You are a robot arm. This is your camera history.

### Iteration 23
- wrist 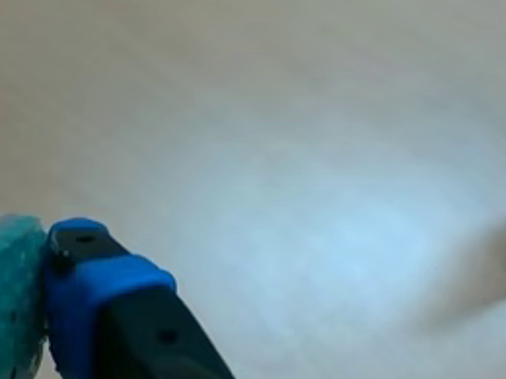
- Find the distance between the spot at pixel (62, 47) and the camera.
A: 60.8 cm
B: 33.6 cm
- B: 33.6 cm

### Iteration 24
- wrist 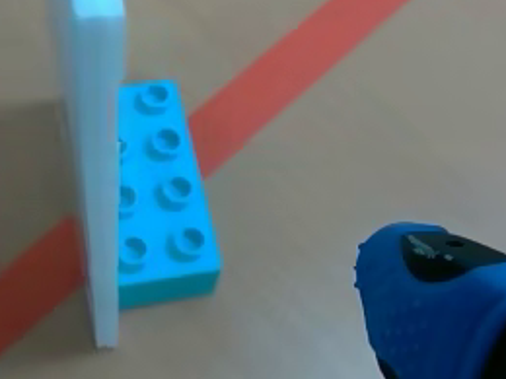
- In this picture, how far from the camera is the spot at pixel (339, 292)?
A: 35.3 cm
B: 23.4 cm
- B: 23.4 cm

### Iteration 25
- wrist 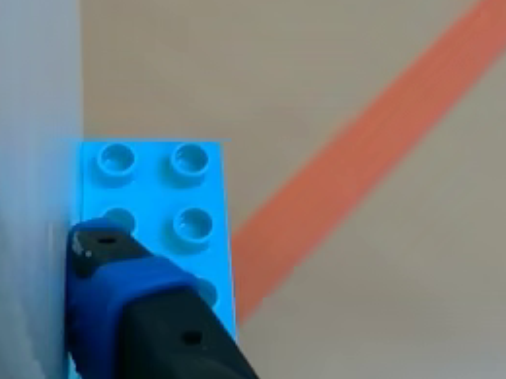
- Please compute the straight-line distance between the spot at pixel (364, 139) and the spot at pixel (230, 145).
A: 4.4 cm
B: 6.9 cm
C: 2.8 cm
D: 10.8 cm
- A: 4.4 cm

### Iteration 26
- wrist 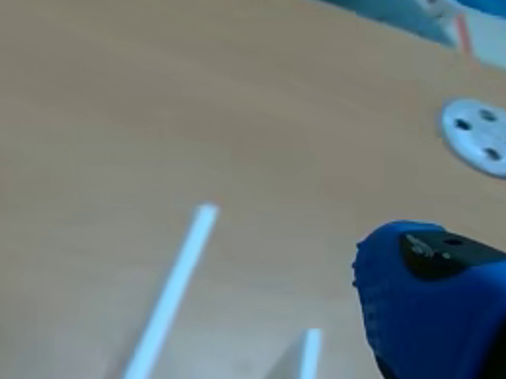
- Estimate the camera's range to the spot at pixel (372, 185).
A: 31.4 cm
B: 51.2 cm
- B: 51.2 cm
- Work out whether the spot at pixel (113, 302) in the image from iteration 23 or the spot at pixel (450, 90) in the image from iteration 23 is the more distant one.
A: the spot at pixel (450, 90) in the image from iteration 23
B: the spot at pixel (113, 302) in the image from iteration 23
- A: the spot at pixel (450, 90) in the image from iteration 23
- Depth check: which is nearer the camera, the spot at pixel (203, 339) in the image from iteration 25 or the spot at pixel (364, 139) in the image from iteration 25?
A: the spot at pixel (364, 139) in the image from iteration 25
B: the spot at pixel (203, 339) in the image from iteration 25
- B: the spot at pixel (203, 339) in the image from iteration 25
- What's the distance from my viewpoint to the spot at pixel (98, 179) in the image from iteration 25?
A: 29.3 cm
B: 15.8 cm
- B: 15.8 cm
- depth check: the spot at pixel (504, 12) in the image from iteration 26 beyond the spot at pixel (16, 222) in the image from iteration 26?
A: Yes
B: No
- A: Yes
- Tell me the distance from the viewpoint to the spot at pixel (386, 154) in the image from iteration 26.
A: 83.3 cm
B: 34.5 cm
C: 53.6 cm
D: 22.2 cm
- C: 53.6 cm
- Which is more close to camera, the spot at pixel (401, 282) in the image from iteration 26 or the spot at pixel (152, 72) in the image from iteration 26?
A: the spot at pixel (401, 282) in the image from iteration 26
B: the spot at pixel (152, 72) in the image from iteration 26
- A: the spot at pixel (401, 282) in the image from iteration 26
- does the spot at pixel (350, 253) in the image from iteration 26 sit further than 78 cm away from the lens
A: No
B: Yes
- A: No
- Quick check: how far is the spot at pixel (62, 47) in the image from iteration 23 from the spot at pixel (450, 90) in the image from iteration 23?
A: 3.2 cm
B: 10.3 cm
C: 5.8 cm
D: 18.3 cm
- D: 18.3 cm
